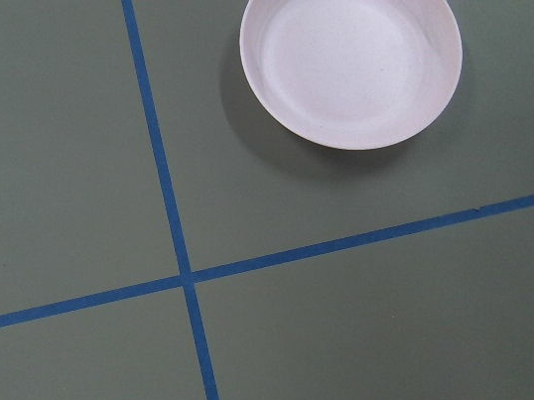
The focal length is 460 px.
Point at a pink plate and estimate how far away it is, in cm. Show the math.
Pixel: (351, 73)
Edges: (246, 74), (459, 74)
Span in the image = 459 - 246 = 213 px
Actual span ≈ 18.9 cm
Distance = focal length · actual span / span in the image = 460 · 18.9 / 213 = 40.8 cm
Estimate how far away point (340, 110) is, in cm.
42.5
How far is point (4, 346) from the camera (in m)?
0.394
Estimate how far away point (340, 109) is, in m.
0.425
